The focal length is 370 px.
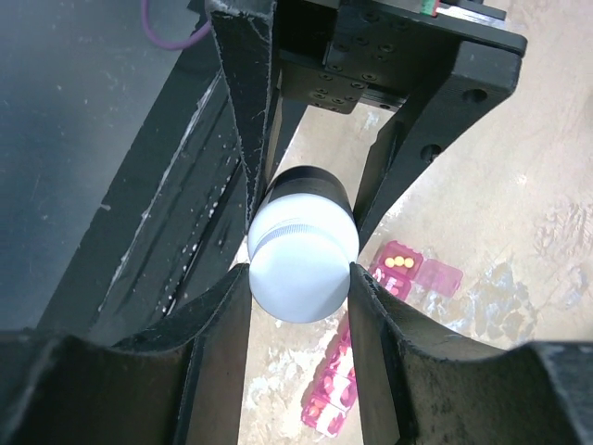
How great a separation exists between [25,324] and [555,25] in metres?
0.66

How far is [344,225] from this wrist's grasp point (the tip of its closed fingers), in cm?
2.7

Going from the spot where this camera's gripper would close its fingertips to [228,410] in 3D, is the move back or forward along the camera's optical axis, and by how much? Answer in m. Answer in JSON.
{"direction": "back", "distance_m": 0.040}

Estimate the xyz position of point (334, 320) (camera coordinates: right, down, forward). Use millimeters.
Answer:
(32, 96, 379)

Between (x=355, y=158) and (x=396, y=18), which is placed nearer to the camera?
(x=396, y=18)

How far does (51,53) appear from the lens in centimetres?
39.2

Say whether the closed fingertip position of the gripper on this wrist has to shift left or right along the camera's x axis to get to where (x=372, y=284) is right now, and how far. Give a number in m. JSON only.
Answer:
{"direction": "right", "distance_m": 0.025}

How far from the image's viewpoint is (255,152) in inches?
6.32

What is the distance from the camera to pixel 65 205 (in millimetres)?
379

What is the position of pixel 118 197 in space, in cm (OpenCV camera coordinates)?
(-19.5, -3.3, 38.0)

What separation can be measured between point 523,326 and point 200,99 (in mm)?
419

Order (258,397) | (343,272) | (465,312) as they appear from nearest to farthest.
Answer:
1. (465,312)
2. (343,272)
3. (258,397)

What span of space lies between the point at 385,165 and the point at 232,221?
255 millimetres

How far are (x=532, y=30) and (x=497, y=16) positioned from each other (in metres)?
0.38

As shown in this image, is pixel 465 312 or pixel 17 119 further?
pixel 17 119

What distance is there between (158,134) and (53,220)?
0.14 metres

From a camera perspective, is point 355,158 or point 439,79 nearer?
point 439,79

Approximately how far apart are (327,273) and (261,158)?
0.202 feet

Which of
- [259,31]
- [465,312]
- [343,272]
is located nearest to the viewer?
[465,312]

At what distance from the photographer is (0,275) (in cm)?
37.2

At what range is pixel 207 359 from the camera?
86 millimetres

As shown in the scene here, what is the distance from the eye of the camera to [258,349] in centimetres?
37.6

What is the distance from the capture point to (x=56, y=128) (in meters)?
0.39

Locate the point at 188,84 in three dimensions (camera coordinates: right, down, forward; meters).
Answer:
(-0.125, -0.155, 0.391)

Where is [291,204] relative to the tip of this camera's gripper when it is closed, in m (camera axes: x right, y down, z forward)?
(-0.004, -0.028, 0.004)

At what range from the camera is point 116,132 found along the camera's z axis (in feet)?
1.27

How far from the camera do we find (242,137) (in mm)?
157
